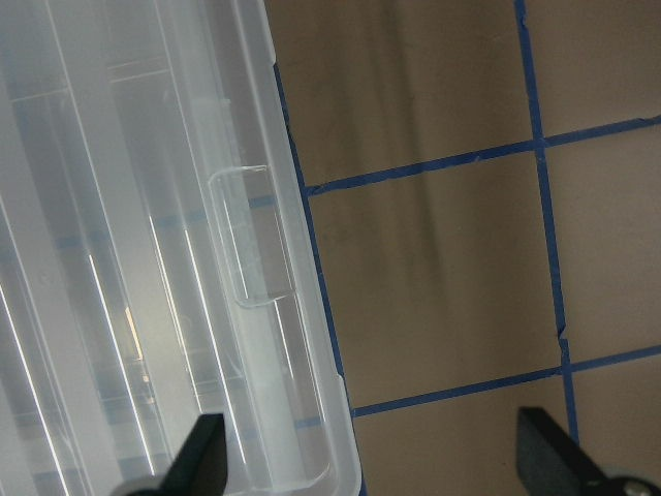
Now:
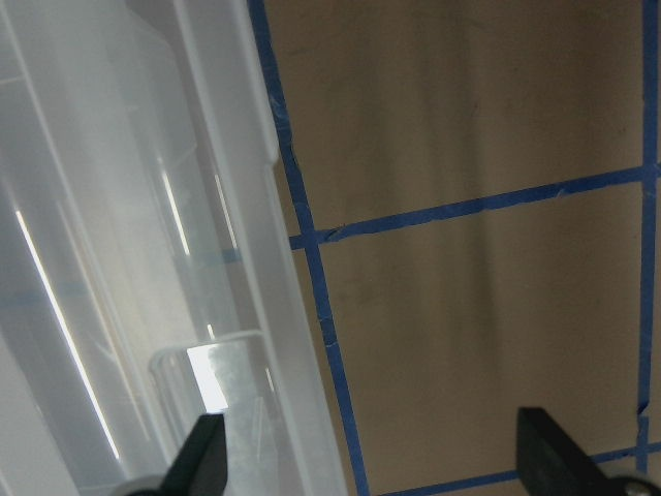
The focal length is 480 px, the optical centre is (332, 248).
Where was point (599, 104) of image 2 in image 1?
[497, 97]
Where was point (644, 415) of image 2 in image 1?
[563, 338]
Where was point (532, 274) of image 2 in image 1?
[463, 220]
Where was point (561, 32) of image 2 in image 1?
[466, 50]
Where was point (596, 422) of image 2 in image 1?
[526, 343]
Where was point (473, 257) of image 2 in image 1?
[419, 207]
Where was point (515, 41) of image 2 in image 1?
[436, 56]
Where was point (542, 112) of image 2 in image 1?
[458, 102]
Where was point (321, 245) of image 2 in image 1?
[310, 197]
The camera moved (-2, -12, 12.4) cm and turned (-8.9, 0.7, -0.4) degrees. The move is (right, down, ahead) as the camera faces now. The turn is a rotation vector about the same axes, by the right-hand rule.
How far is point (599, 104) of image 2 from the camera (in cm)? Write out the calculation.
Same point in image 1: (497, 97)
Lens distortion: small
Without the rotation = (497, 97) rotated by (8.9, -0.7, 0.4) degrees = (502, 12)
Disparity in x = 502 - 599 = -97 px
Pixels from centre = 502 - 332 = 170 px
Depth = (focal length · move right - pixels from centre · move ahead) / disparity = (480 · (-2) - 170 · 12.4) / (-97) = (-960 - 2108) / (-97) = -3068 / (-97) = 31.6 cm
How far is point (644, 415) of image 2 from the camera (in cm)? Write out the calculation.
Same point in image 1: (563, 338)
Lens distortion: small
Without the rotation = (563, 338) rotated by (8.9, -0.7, 0.4) degrees = (552, 264)
Disparity in y = 264 - 415 = -151 px
Pixels from centre = 264 - 248 = 16 px
Depth = (focal length · move down - pixels from centre · move ahead) / disparity = (480 · (-12) - 16 · 12.4) / (-151) = (-5760 - 198.4) / (-151) = -5958.4 / (-151) = 39.5 cm
